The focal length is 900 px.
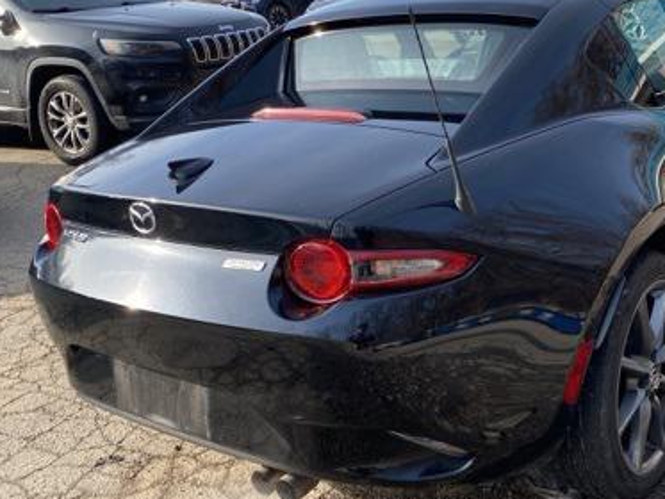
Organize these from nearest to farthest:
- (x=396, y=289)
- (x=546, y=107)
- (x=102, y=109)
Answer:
(x=396, y=289), (x=546, y=107), (x=102, y=109)

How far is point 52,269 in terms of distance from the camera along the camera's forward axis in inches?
106

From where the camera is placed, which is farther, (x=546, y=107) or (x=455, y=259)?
(x=546, y=107)

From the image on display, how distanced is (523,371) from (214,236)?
0.83 m

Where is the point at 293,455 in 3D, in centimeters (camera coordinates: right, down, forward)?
(-9, 50, 222)

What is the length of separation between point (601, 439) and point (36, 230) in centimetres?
426

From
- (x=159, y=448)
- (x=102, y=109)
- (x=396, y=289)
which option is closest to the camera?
(x=396, y=289)

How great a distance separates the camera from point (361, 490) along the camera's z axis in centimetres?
275

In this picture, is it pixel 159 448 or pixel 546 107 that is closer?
pixel 546 107

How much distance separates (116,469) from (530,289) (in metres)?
1.59

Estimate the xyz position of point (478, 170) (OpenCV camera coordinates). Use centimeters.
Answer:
(37, -20, 223)

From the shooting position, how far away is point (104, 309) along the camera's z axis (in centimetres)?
246

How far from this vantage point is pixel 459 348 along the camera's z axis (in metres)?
2.07

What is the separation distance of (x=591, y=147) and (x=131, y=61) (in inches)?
203

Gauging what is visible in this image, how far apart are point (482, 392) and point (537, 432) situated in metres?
0.22

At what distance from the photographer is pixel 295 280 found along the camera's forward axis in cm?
215

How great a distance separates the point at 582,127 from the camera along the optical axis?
98.6 inches

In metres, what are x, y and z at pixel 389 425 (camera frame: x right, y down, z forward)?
(0.13, 0.41, 2.11)

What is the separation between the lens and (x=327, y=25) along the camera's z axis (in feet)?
10.8

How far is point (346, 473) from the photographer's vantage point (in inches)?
86.2

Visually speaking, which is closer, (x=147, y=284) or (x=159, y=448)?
(x=147, y=284)

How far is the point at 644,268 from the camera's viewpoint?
2460 millimetres

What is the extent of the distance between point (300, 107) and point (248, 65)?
538mm
